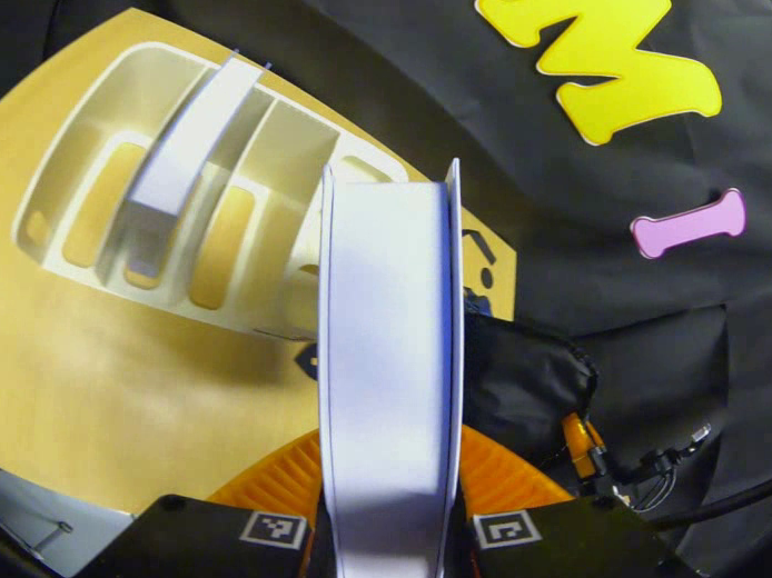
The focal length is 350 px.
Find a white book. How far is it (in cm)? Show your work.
Location: (387, 362)
Endpoints: (319, 385), (462, 385)
Size in pixels = 462 − 319 = 143 px
Actual size ≈ 4.4 cm
Depth = focal length × actual size ÷ size in pixels = 350 × 4.4 ÷ 143 = 10.8 cm
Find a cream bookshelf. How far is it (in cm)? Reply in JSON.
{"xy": [257, 250], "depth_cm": 43.7}
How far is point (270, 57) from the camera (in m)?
0.431
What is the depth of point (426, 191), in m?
0.115
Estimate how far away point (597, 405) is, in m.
0.934
